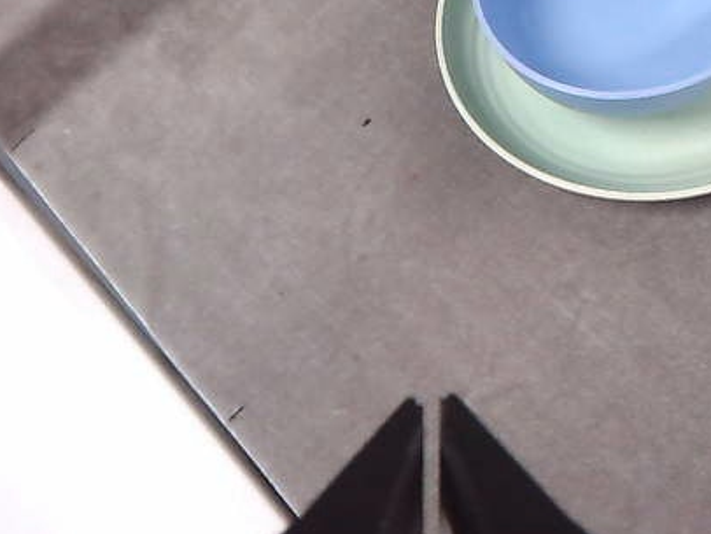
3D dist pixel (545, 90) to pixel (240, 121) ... 18 centimeters
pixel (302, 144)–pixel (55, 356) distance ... 16 centimeters
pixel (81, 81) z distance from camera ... 48 centimeters
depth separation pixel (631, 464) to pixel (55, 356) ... 11 centimeters
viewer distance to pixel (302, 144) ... 42 centimeters
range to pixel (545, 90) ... 33 centimeters
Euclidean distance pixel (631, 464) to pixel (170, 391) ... 21 centimeters
